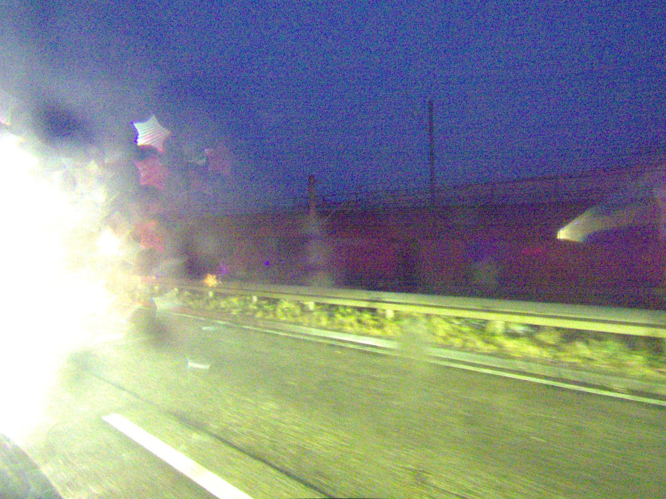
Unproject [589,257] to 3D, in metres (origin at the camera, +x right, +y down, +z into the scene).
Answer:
(13.18, 0.41, 21.04)

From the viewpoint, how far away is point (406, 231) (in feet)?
71.1

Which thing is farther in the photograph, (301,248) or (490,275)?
(301,248)

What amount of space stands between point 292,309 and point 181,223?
2757 centimetres

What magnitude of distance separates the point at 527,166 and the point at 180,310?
2017cm

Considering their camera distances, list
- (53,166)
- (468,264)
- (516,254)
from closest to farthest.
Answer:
(53,166), (516,254), (468,264)

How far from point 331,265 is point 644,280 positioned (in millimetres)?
21477

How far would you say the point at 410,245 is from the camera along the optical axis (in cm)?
2397

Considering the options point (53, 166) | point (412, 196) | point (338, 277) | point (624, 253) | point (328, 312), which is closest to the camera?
point (328, 312)

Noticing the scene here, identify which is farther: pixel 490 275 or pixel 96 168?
pixel 490 275

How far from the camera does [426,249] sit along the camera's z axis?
92.1ft

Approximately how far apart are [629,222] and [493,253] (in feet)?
36.8

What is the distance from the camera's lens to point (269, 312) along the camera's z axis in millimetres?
8921

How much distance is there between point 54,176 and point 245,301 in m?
11.2

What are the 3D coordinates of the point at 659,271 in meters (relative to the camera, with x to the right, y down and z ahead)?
(15.23, 1.00, 18.99)

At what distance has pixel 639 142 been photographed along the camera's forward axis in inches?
761

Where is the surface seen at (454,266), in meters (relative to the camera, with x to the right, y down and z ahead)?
(7.85, 1.09, 26.60)

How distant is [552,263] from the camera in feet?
73.2

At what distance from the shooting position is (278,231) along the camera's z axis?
28536 mm

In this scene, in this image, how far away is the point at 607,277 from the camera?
807 inches

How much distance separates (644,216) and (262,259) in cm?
2622

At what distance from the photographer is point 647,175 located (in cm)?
1916

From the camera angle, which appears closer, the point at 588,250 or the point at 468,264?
the point at 588,250
